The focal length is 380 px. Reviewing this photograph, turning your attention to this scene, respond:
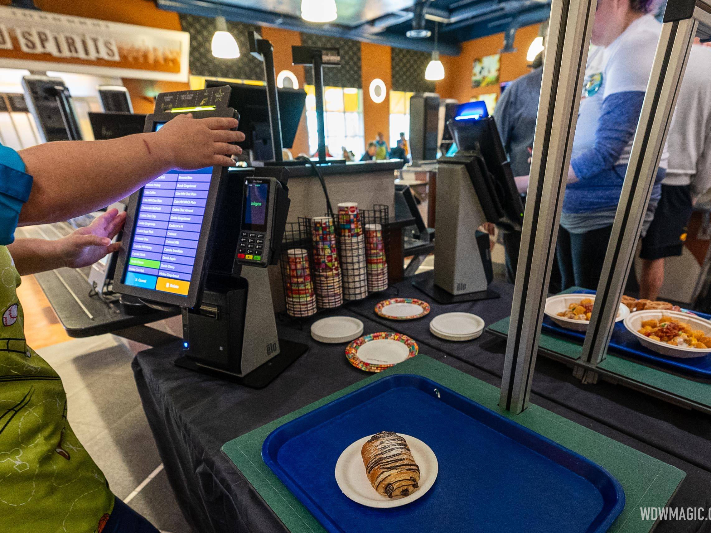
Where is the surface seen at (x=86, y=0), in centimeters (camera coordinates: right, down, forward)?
(-384, -379, 525)

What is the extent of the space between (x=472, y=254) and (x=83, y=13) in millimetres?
6870

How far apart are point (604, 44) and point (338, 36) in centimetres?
749

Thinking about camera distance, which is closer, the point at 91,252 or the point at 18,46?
the point at 91,252

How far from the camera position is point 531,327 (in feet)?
1.91

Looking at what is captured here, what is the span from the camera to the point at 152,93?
19.7 feet

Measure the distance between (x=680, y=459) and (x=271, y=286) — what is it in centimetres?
107

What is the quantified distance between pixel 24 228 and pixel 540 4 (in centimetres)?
852

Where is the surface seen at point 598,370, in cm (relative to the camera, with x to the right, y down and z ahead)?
(50, 21, 79)

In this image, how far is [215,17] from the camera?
242 inches

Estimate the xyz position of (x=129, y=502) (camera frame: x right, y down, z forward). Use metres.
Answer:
(-0.89, 0.93, 1.46)

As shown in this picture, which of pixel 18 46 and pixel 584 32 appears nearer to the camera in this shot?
pixel 584 32

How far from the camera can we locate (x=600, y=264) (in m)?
1.77

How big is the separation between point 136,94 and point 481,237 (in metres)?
6.53

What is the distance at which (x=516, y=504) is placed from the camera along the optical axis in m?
0.51

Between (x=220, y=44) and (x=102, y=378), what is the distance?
14.5ft

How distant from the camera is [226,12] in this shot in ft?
20.7

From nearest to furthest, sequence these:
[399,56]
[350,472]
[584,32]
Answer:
[584,32] → [350,472] → [399,56]

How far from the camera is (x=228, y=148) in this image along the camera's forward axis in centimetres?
69

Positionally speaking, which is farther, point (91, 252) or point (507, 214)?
point (507, 214)

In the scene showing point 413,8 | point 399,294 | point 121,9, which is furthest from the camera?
point 413,8

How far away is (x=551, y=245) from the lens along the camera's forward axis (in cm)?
54

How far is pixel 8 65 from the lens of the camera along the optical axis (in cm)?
465
